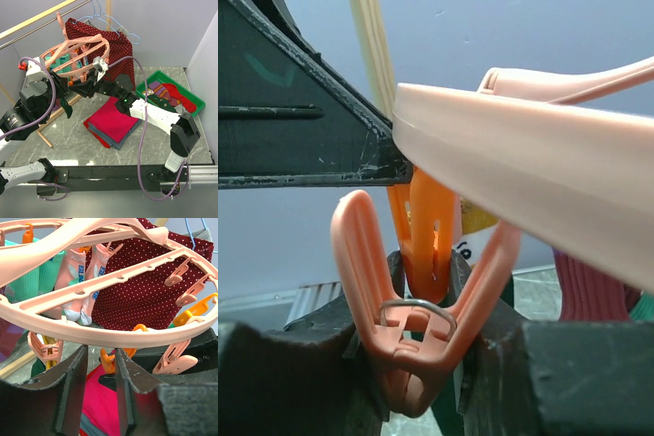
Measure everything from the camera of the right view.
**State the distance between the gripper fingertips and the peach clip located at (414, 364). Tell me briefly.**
From the fingertips, the distance to the peach clip located at (414, 364) comes to 71 millimeters.

